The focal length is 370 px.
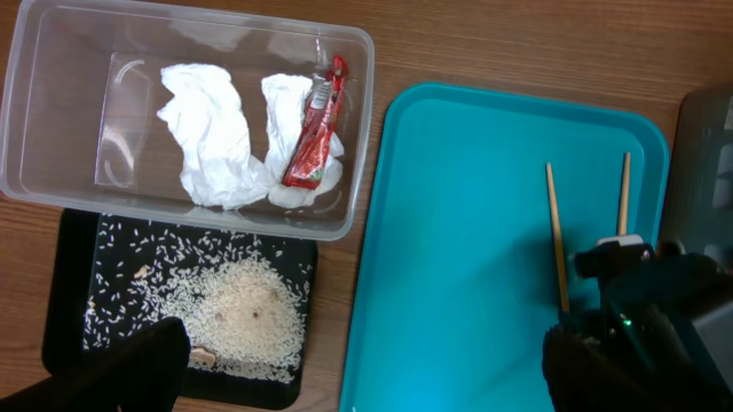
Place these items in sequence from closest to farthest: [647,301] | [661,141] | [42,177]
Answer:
[647,301]
[42,177]
[661,141]

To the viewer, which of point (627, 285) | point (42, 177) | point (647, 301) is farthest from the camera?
point (42, 177)

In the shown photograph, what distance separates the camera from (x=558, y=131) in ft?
1.322

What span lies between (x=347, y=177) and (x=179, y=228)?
191 mm

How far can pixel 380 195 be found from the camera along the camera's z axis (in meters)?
0.402

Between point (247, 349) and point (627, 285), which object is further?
point (247, 349)

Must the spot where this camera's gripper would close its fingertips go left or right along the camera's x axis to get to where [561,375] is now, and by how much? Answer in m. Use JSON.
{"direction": "right", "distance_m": 0.047}

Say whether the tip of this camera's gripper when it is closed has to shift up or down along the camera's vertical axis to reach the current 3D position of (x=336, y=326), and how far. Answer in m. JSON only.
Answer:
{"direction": "down", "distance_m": 0.097}

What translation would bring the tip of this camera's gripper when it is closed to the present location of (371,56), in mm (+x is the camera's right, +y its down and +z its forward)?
(4, -160, 216)

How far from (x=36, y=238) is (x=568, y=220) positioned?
1.938ft

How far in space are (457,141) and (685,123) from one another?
243mm

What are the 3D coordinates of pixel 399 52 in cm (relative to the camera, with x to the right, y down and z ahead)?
(3.5, -17.2, 41.2)

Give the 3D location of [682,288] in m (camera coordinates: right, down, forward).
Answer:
(0.170, 0.044, 0.199)

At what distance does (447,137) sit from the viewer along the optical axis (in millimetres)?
406

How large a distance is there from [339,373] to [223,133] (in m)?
0.287

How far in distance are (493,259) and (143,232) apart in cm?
38.1

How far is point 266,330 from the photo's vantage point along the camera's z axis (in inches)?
15.82

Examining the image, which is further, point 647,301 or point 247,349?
point 247,349

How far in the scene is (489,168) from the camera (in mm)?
404

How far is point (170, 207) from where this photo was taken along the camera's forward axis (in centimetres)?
37.5

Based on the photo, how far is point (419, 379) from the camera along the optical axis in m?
0.403

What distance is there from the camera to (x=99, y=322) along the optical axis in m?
0.404

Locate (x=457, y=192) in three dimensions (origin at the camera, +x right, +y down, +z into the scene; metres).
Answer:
(0.097, -0.016, 0.404)

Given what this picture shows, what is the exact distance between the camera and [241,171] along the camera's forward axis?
0.392 meters

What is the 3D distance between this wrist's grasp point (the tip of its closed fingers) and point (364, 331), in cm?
32.5

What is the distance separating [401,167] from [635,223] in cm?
26.1
